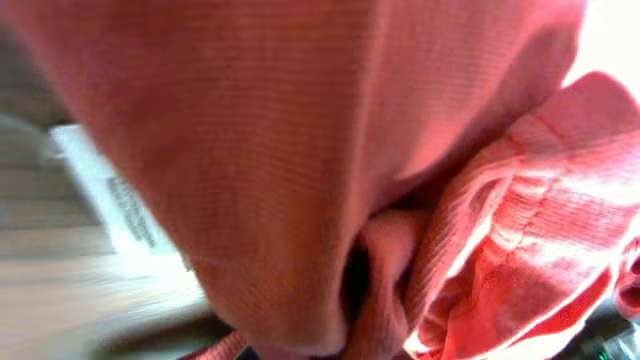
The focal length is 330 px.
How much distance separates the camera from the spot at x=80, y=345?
3 in

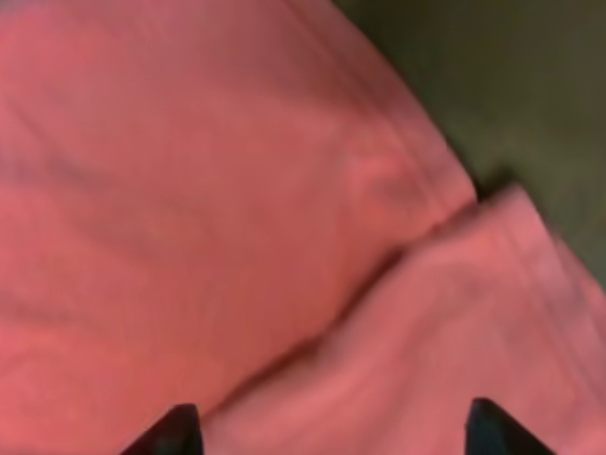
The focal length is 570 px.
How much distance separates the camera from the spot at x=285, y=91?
9 in

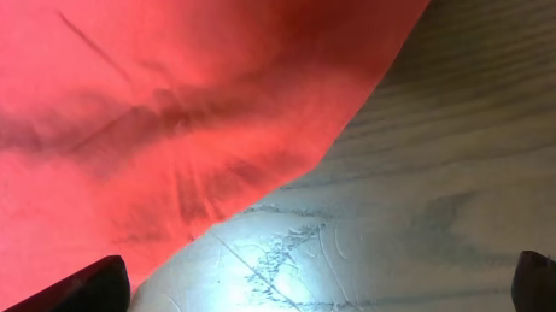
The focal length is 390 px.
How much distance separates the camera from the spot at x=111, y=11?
8 in

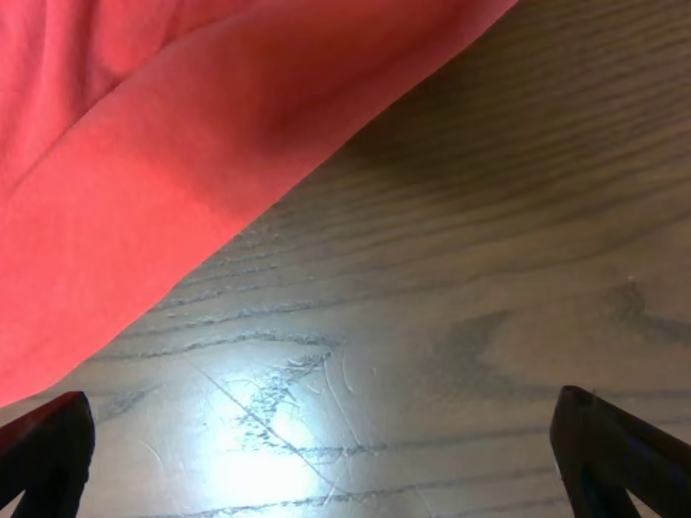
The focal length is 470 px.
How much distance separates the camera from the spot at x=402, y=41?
7 in

